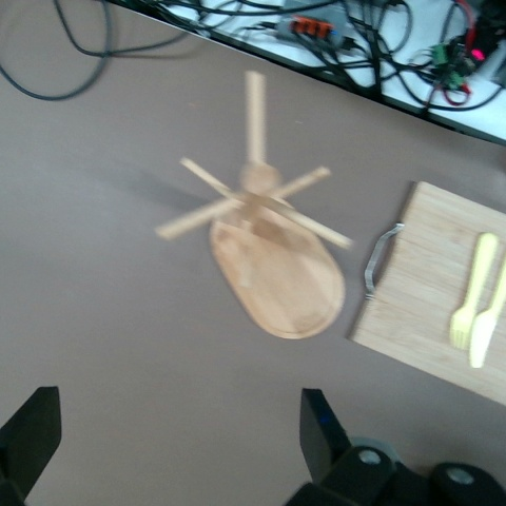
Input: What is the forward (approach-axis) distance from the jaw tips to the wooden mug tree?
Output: 40.9 centimetres
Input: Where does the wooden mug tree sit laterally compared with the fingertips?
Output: Right: 11.1 centimetres
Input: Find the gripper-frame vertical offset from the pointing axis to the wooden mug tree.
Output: Up: 1.2 centimetres
